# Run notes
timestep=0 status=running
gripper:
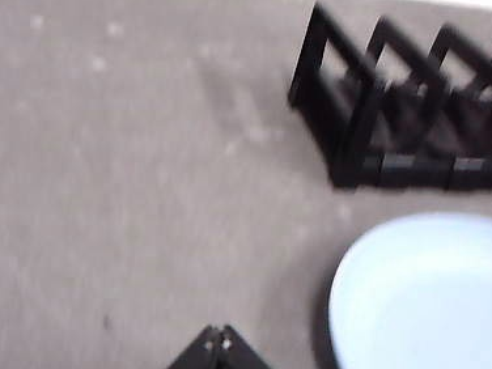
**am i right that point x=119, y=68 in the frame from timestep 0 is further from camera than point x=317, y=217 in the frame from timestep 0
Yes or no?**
Yes

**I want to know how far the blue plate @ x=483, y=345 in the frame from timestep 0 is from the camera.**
301 millimetres

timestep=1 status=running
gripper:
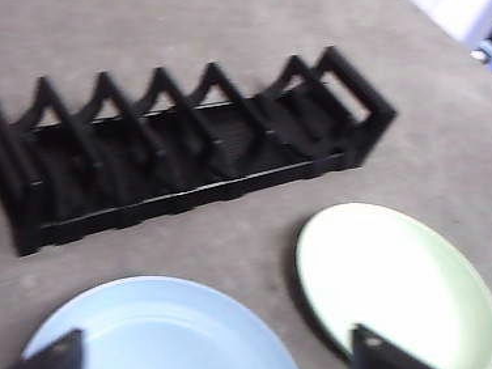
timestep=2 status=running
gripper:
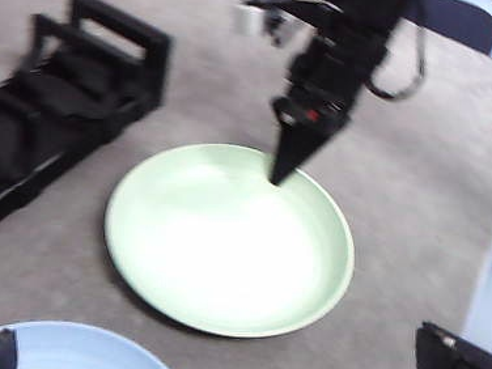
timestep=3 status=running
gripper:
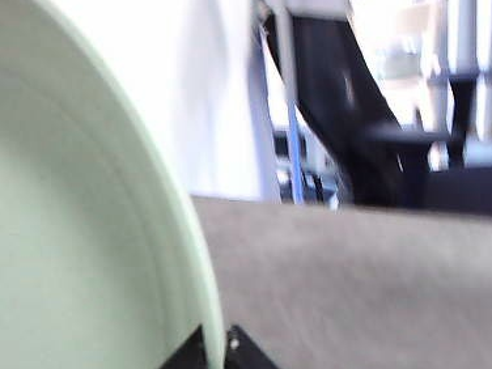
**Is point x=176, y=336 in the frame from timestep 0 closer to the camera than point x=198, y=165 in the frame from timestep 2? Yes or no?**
Yes

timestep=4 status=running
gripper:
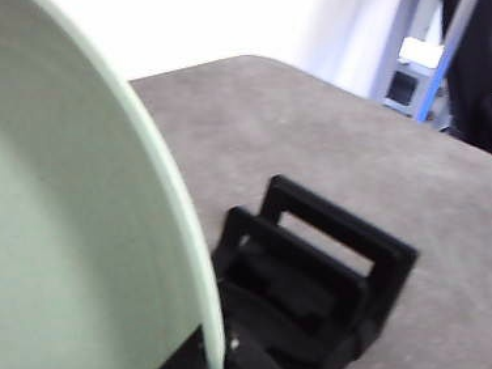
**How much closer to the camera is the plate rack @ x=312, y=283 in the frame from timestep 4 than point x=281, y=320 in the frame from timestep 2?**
60 millimetres

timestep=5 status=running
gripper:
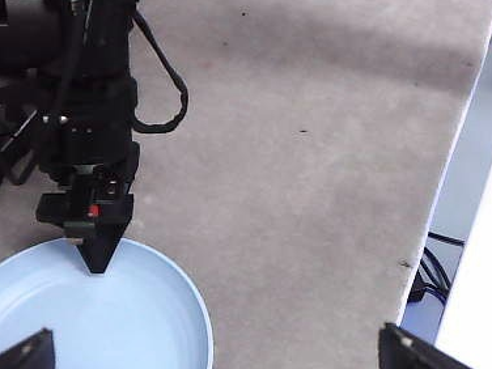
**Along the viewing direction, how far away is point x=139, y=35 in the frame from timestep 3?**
1132 millimetres

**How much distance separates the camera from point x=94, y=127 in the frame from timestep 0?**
396 millimetres

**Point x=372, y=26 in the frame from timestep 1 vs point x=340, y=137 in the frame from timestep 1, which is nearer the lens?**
Point x=340, y=137 in the frame from timestep 1

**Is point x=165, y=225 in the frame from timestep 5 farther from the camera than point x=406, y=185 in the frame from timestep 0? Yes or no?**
Yes

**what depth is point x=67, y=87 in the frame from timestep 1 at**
599 millimetres

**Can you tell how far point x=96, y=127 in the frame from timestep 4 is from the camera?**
140 millimetres

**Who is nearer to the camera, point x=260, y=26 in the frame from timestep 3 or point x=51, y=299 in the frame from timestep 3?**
Point x=51, y=299 in the frame from timestep 3

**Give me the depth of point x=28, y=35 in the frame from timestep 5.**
330 millimetres

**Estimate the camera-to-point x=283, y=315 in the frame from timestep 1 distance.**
492 millimetres

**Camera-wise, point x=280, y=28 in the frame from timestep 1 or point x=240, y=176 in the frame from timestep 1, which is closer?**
Point x=240, y=176 in the frame from timestep 1

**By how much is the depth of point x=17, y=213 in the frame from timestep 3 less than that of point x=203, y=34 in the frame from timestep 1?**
609 millimetres

